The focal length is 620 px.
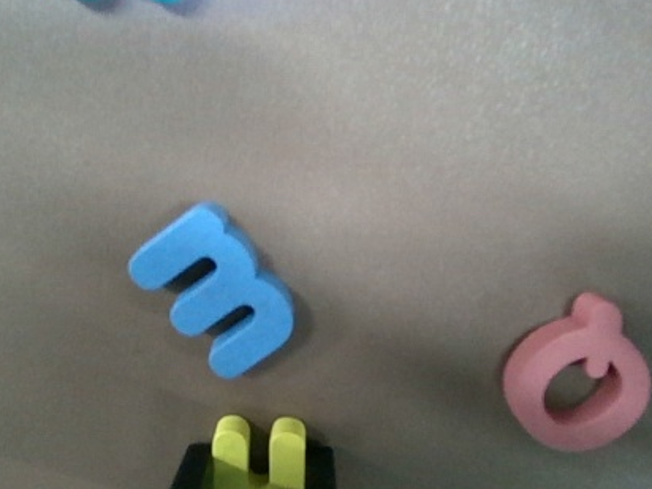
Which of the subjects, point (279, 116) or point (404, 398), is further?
point (404, 398)

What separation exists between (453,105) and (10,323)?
0.370ft

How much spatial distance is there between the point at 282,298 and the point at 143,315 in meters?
0.034

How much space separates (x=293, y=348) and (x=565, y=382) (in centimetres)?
6.8

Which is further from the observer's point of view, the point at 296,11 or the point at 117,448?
the point at 117,448

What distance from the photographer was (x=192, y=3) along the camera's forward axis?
0.125 m

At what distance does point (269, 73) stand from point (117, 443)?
98mm

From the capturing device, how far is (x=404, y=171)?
13.6 centimetres

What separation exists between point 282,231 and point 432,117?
0.134ft

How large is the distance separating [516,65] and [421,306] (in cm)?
5.7

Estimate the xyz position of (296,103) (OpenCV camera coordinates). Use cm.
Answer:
(-0.6, -3.0, 13.1)

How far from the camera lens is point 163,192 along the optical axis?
13.5cm

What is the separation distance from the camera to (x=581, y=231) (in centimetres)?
14.3

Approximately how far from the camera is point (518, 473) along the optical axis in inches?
6.29

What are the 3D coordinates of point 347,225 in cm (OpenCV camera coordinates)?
(0.5, -0.4, 13.9)

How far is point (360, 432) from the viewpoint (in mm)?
154

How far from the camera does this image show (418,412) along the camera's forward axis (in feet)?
0.502

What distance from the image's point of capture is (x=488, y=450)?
0.516 ft

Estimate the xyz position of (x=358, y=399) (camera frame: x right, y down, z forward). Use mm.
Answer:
(8, 38, 151)

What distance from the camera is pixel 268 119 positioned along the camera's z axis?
0.132 meters
